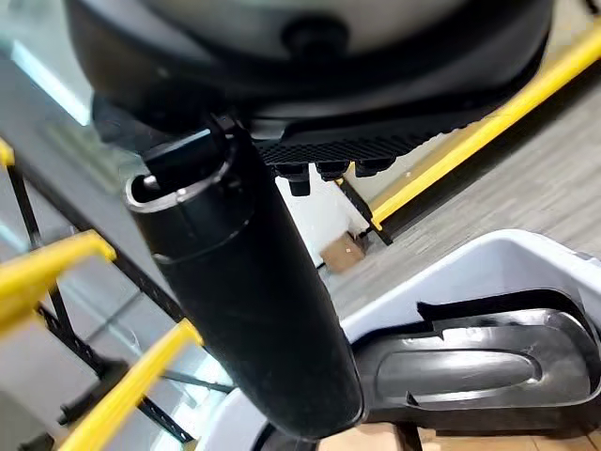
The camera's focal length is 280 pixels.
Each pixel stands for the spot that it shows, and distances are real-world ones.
Give me the direct distance from the point at (558, 150) to the point at (269, 375). Roughly is fine.
That's roughly 65 in.
The point at (285, 419) is how far from the camera? Roughly is fine.
Maybe 3 in.
What's the distance from my viewpoint to the point at (558, 150)? Roughly is fine.
48 in from the camera.
What is the distance between the camera and the point at (269, 375)? Roughly is fine.
The depth is 3 in.
Is the point at (101, 387) nearer the camera than the point at (223, 310), or is it the reverse?
Should be the point at (223, 310).
Report the depth value at the point at (259, 314). Roughly is fine.
About 3 in from the camera.
